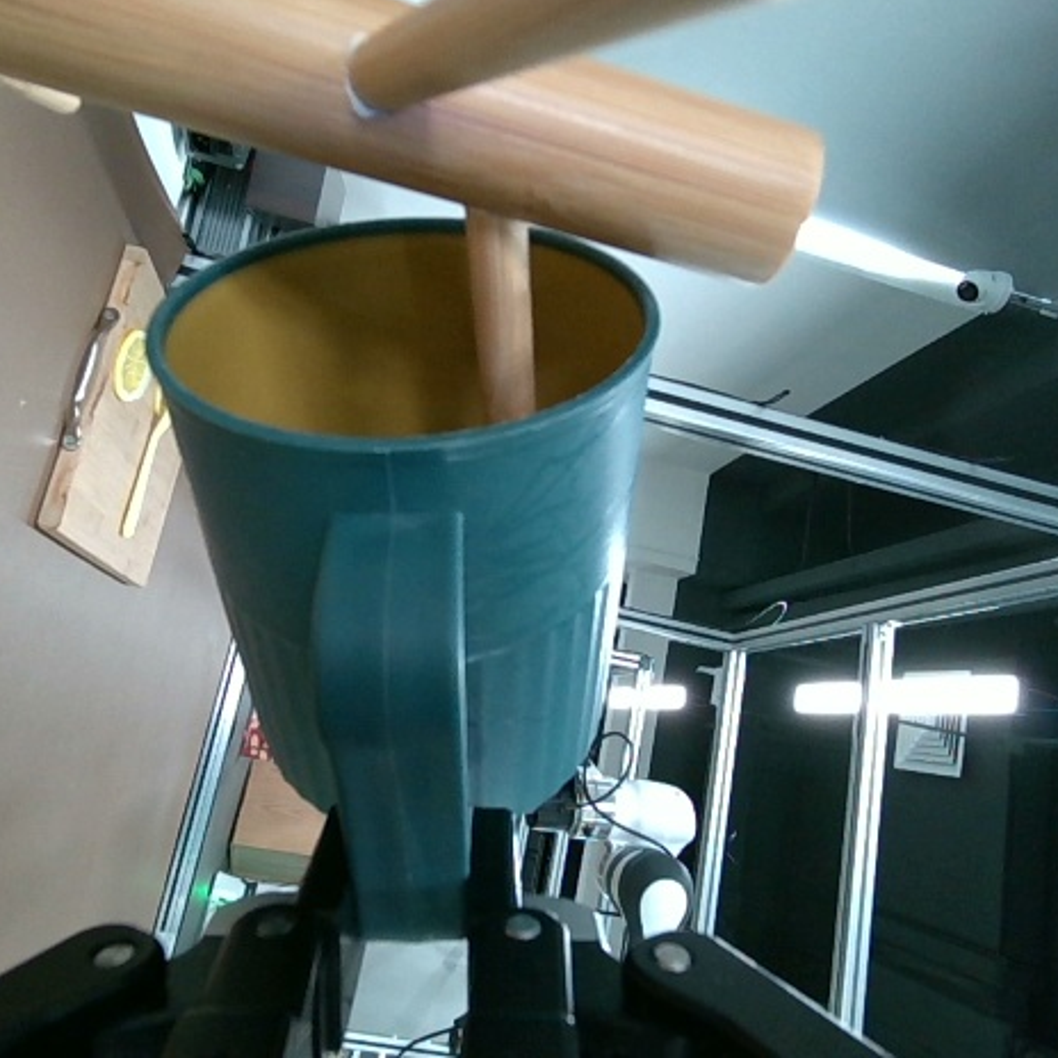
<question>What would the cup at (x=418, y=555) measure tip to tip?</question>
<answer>11 cm</answer>
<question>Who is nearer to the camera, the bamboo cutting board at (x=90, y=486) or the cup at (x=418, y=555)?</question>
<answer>The cup</answer>
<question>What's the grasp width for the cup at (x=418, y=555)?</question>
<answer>6 cm</answer>
